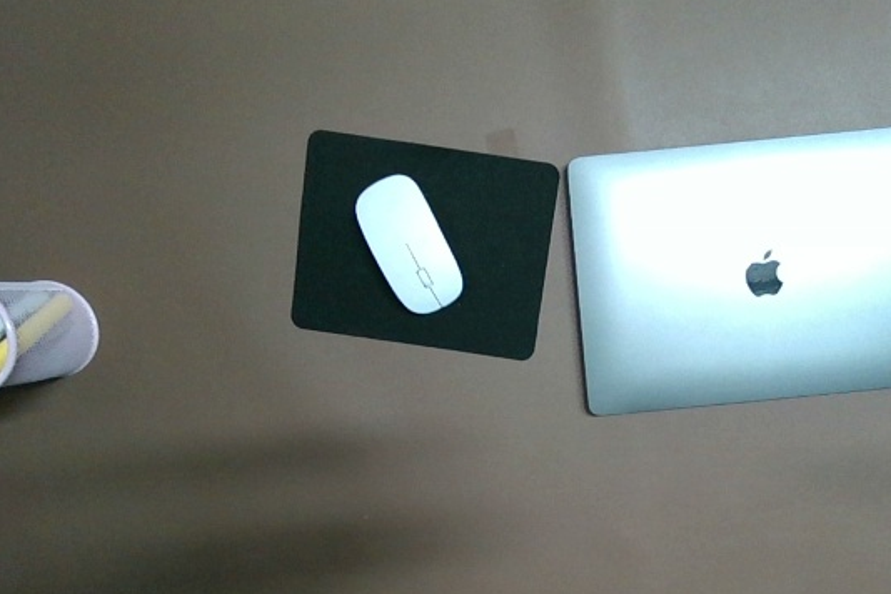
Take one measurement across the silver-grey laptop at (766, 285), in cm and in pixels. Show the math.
Actual size ≈ 20.9 cm
Opposite edges: (753, 142), (777, 398)
Apparent size = sqrt((777 - 753)^2 + (398 - 142)^2) = 257 px
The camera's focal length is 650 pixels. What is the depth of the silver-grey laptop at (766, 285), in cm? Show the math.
Distance = focal length * actual size / apparent size = 650 * 20.9 / 257 = 52.9 cm
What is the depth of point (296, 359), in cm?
54.6
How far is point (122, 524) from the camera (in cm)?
56.7
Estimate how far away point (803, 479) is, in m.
0.560
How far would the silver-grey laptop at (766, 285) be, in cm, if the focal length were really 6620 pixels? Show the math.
Distance = focal length * actual size / apparent size = 6620 * 20.9 / 257 = 538.4 cm
